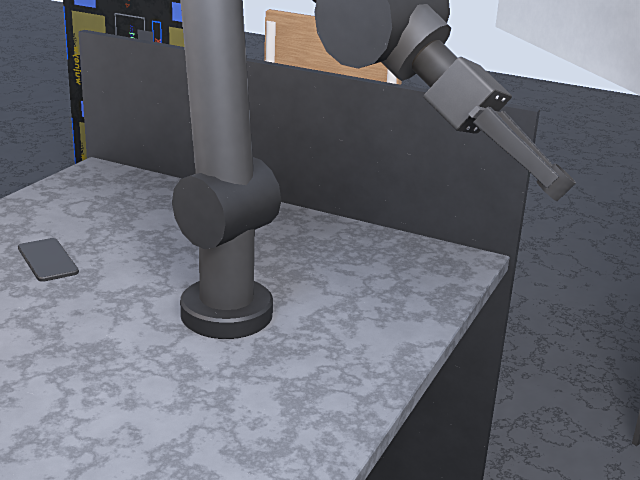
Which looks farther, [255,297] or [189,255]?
[189,255]

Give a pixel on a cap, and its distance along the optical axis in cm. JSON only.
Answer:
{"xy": [559, 183], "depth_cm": 98.7}

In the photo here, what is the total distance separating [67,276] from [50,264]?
0.144 ft

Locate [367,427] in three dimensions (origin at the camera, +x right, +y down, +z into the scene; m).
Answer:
(0.062, 0.243, 1.198)

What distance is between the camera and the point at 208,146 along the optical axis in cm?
128.2

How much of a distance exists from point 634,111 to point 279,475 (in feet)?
13.744

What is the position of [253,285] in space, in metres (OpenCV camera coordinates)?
(-0.101, 0.069, 1.410)

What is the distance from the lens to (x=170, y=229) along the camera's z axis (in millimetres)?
1711

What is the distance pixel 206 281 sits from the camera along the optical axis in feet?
4.514

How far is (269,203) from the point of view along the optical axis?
1.345 meters

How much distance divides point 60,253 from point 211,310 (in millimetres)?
358

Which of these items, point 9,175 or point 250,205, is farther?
point 9,175

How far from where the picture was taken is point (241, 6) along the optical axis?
123.9cm

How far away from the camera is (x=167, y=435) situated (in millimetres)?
1164

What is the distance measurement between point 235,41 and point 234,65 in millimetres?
32

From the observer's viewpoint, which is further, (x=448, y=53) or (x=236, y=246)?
(x=236, y=246)

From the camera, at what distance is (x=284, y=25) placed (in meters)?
2.611

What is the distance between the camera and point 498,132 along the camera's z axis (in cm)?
98.1
